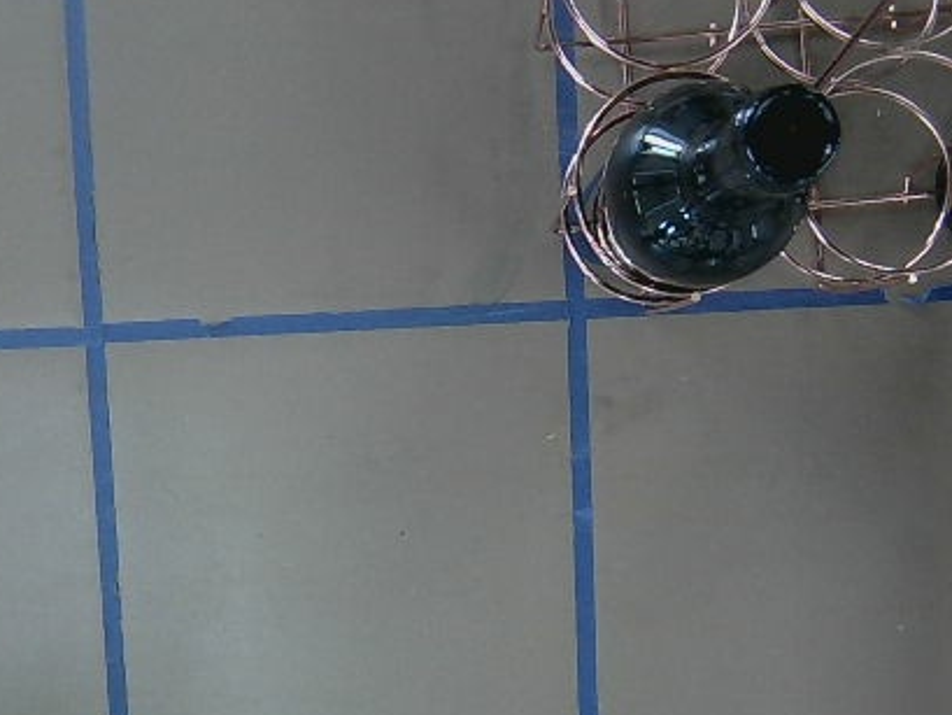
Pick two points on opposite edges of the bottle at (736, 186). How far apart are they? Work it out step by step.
Actual size ≈ 6.9 cm
Opposite edges: (625, 129), (798, 219)
Size in pixels = √((798 - 625)² + (219 - 129)²) = 195 px
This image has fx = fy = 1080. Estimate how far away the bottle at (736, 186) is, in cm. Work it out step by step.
Distance from the camera = focal length × actual size / size in pixels = 1080 × 6.9 / 195 = 38.2 cm
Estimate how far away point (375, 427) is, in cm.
54.8
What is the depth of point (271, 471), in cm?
55.1
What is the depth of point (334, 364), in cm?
54.6
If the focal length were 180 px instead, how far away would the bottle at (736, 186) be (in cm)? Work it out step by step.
Distance from the camera = focal length × actual size / size in pixels = 180 × 6.9 / 195 = 6.4 cm
